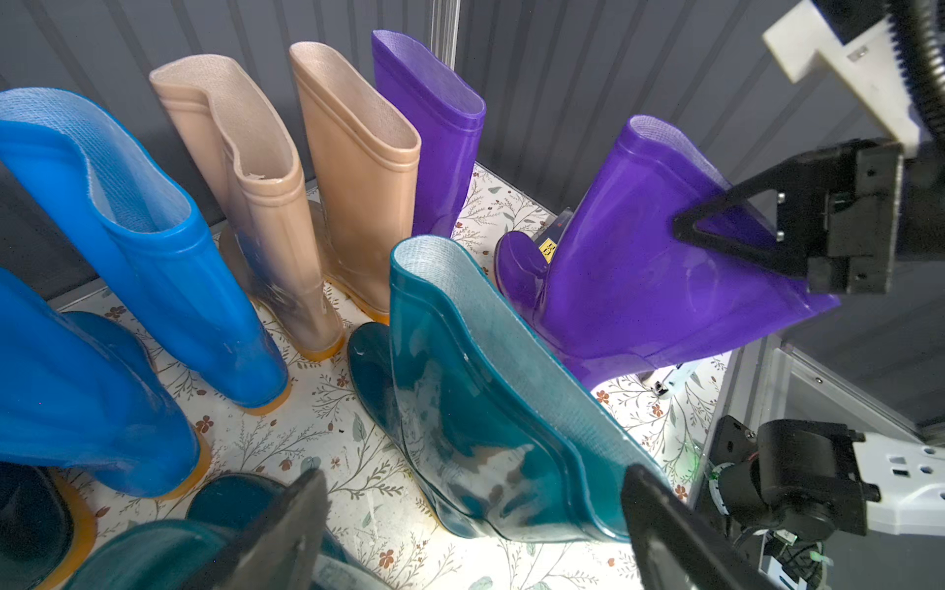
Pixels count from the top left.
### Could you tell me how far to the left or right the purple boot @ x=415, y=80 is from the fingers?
About 5.1 centimetres to the left, I think.

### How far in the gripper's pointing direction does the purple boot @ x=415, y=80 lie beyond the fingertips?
28.6 centimetres from the fingertips.

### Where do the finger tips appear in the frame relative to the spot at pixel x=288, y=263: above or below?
In the frame, the finger tips are below the spot at pixel x=288, y=263.

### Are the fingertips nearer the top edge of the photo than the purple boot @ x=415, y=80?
No.

